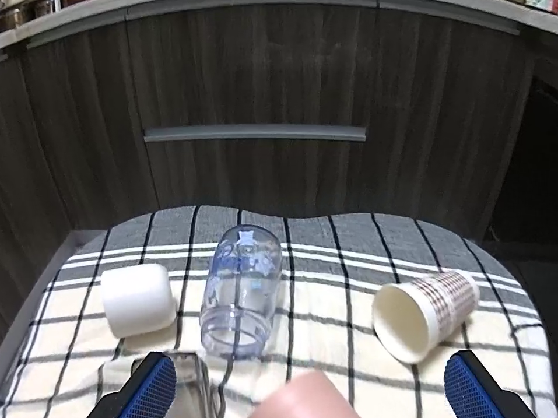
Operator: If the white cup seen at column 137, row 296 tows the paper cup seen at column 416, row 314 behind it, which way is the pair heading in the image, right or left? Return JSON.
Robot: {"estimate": "left"}
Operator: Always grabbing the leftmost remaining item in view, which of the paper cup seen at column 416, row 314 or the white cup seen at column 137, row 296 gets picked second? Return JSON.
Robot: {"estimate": "the paper cup"}
